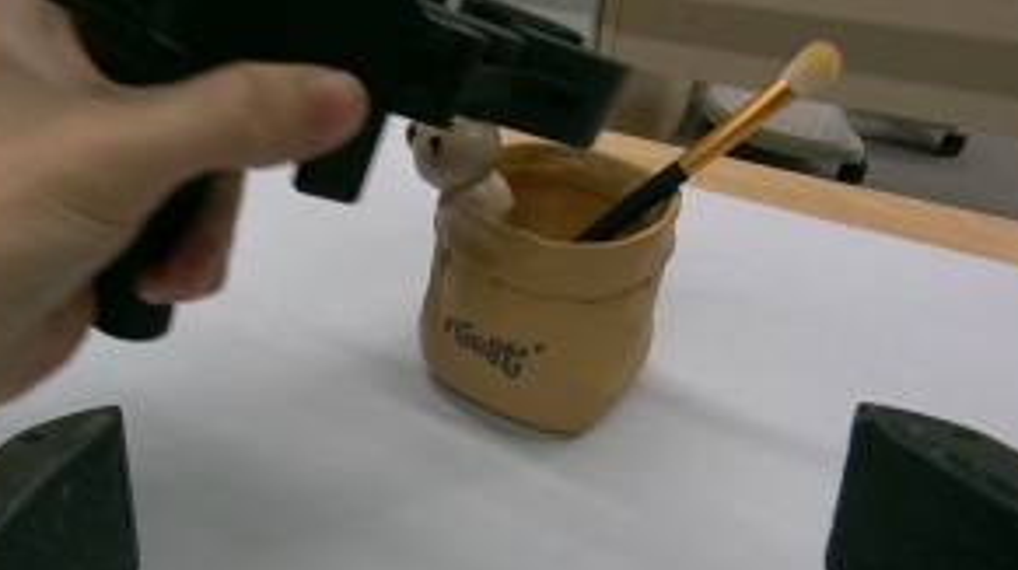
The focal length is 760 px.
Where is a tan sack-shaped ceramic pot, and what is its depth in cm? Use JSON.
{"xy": [540, 302], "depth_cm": 23.4}
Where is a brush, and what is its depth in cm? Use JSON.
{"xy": [813, 71], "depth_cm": 21.2}
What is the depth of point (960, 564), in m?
0.070
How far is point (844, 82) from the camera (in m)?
1.262
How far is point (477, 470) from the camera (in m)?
0.256
